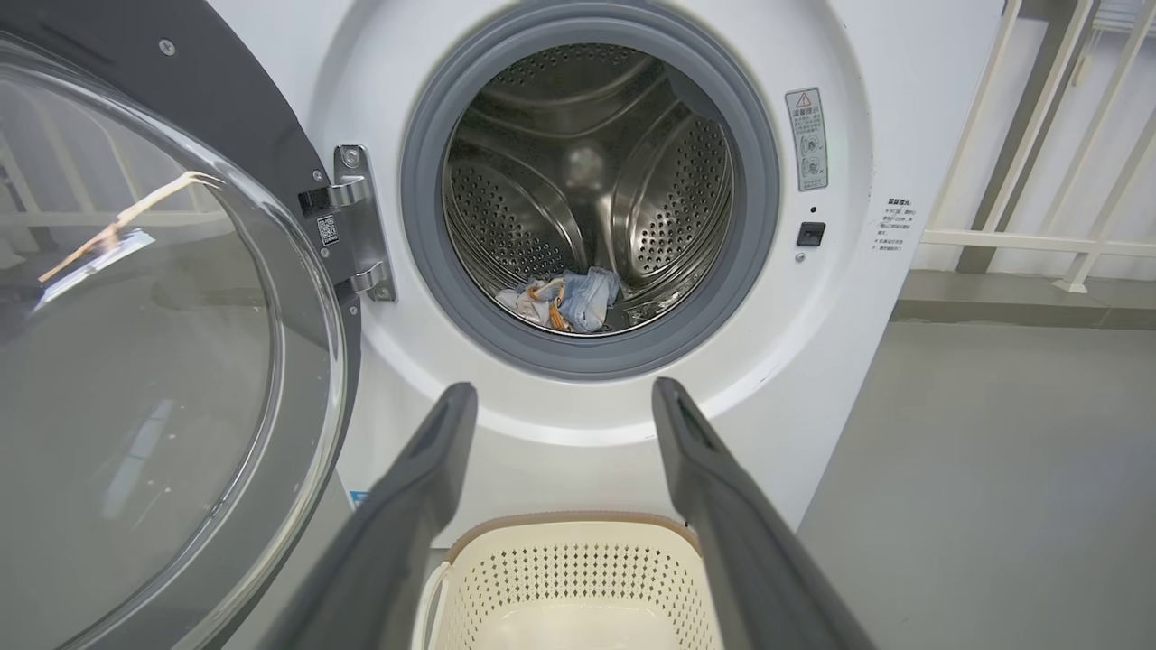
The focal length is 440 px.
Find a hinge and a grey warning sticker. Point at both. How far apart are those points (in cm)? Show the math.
Hinge: at (339, 206), depth ≈ 33.7 cm
Grey warning sticker: at (805, 106), depth ≈ 33.7 cm
Offset across the image ≈ 36.9 cm
Depth offset = 33.7 - 33.7 = 0.0 cm
Straight-line distance = sqrt(offset across the image^2 + depth offset^2) = sqrt(36.9^2 + 0.0^2) = 36.9 cm
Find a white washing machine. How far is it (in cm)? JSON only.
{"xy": [435, 116], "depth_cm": 33.9}
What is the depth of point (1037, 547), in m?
0.603
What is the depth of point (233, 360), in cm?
25.6
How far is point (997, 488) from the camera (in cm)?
69.9
